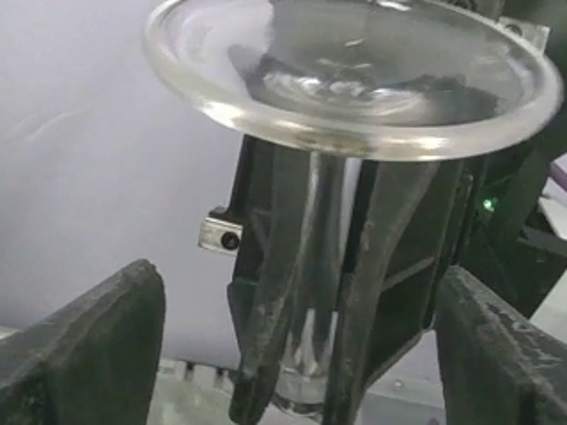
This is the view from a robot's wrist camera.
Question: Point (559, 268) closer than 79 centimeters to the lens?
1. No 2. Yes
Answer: 2.

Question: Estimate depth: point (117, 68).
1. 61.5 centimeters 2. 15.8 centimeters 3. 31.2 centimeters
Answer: 1.

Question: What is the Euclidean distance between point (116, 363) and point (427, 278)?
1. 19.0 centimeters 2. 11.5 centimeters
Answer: 2.

